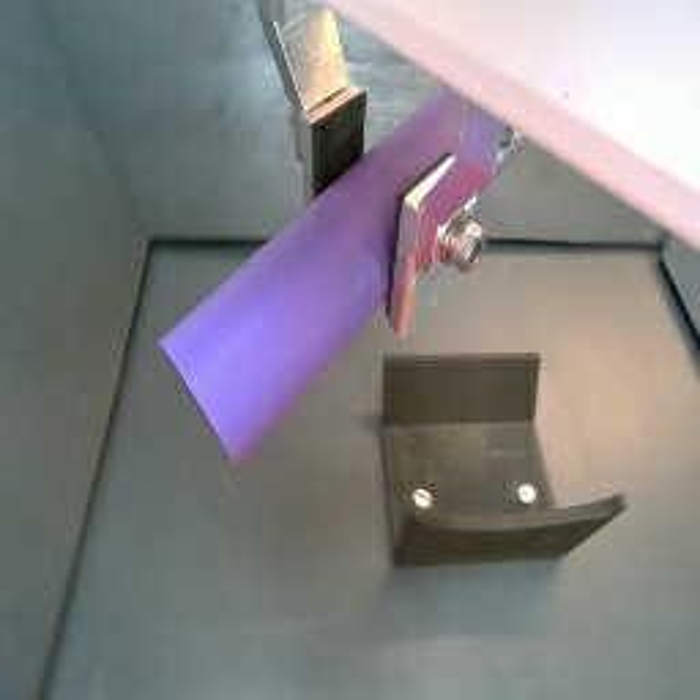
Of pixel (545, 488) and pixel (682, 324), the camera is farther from pixel (682, 324).
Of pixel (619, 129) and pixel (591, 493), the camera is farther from pixel (591, 493).
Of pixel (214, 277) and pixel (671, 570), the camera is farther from pixel (214, 277).
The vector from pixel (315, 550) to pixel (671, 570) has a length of 246 mm.
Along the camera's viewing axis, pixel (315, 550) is 289 mm out.
